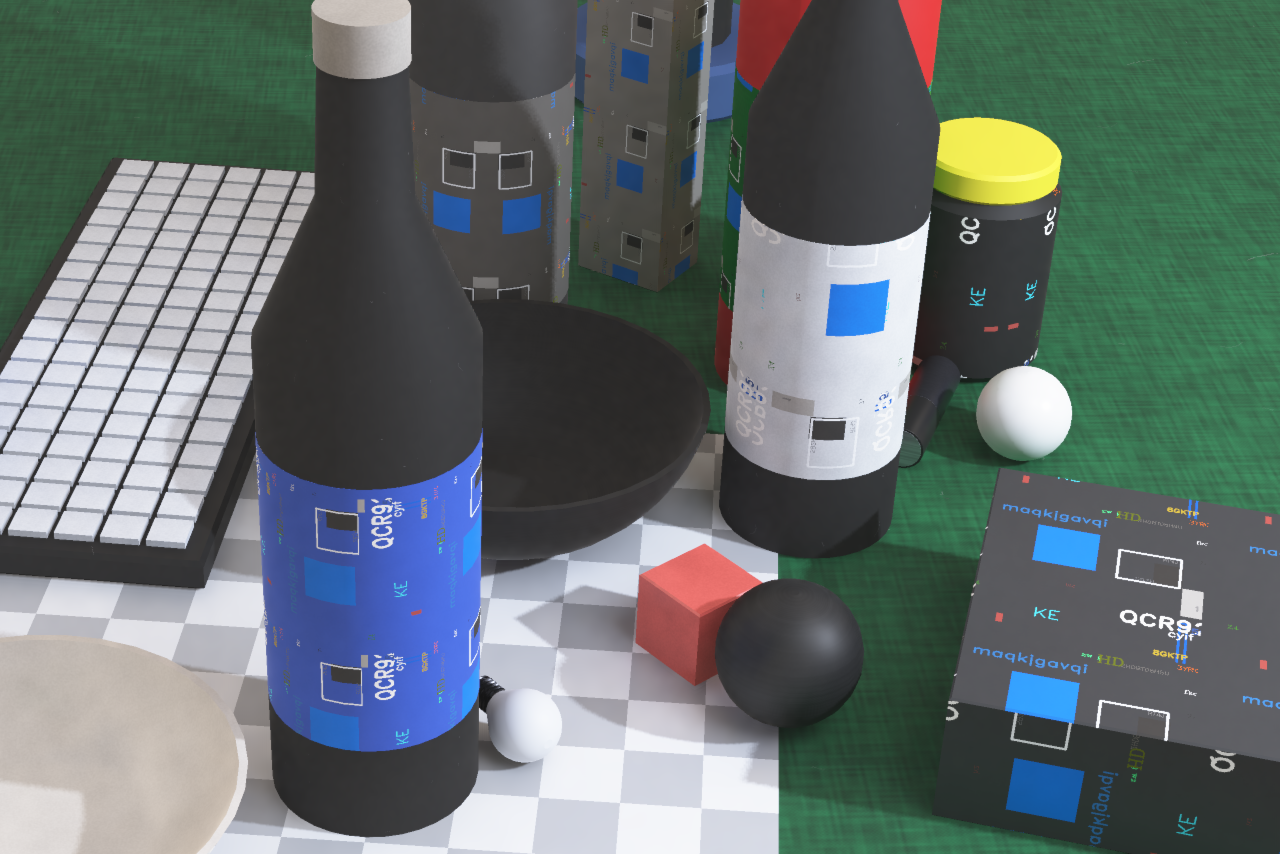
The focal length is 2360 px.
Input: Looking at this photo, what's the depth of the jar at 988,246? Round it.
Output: Its depth is about 109 cm.
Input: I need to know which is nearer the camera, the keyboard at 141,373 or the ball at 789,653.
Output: Should be the ball.
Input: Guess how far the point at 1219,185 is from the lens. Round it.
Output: Roughly 133 cm.
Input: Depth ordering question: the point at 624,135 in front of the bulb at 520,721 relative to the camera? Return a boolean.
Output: False
